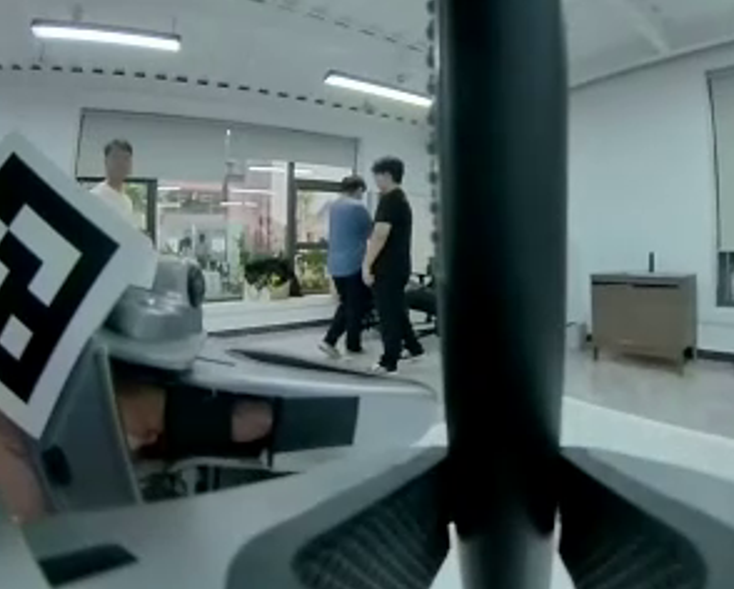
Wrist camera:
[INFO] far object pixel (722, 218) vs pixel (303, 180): Pixel (303, 180)
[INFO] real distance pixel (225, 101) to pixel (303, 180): 129 cm
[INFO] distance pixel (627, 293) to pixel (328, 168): 384 cm
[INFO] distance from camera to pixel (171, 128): 403 cm
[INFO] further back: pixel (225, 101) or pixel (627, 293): Pixel (225, 101)
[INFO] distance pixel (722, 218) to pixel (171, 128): 545 cm
